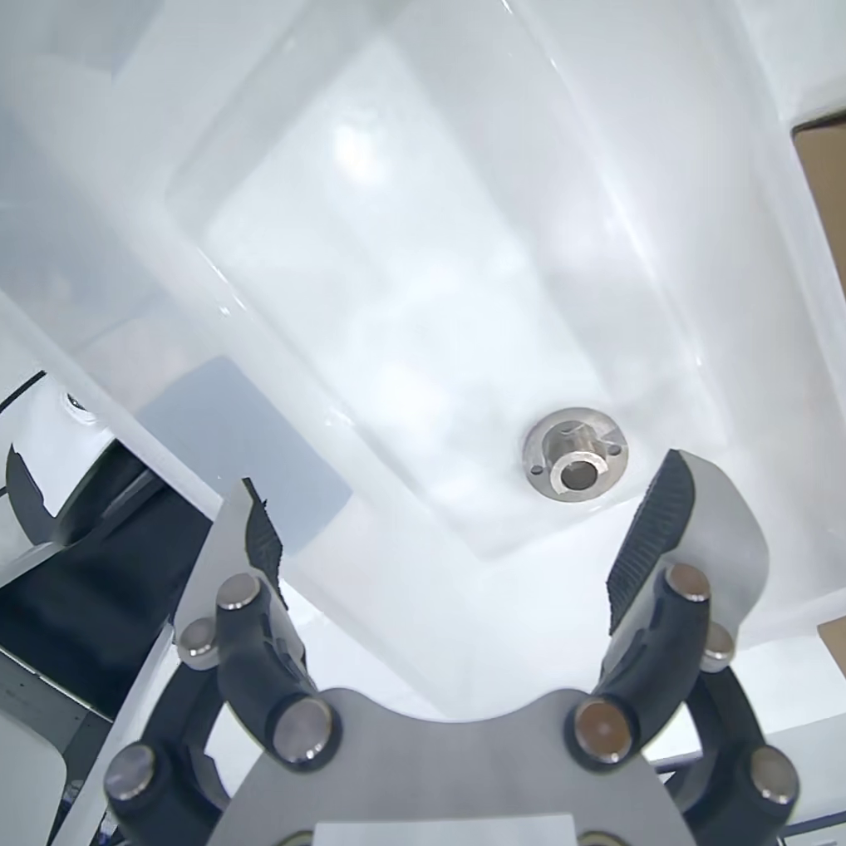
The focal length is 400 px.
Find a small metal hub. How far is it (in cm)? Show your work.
Location: (573, 455)
Endpoints: (523, 454), (627, 454)
Apparent span = 627 − 523 = 104 px
True span ≈ 5.6 cm
Depth = focal length × true span ÷ apparent span = 400 × 5.6 ÷ 104 = 21.5 cm
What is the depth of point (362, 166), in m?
0.165
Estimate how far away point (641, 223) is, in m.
0.167
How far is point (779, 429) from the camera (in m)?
0.202
